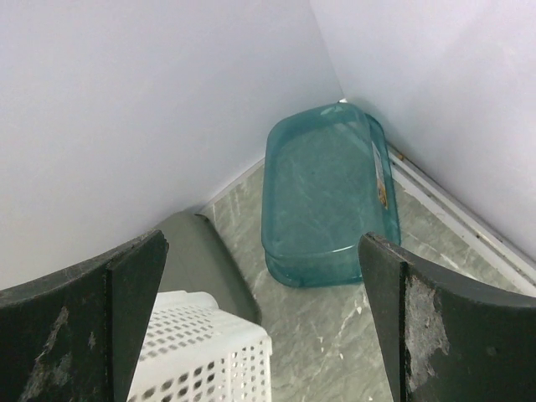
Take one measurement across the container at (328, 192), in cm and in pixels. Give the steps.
Real size ≈ 25.0 cm
Edges: (262, 204), (393, 186)
Size in pixels = √((393 - 262)² + (204 - 186)²) = 132 px
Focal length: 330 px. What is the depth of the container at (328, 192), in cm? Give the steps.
Depth = focal length · real size / size in pixels = 330 · 25.0 / 132 = 62.5 cm
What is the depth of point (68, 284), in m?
0.081
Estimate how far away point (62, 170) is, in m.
0.564
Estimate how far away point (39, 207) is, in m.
0.587
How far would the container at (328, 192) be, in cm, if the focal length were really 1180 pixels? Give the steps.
Depth = focal length · real size / size in pixels = 1180 · 25.0 / 132 = 223.5 cm
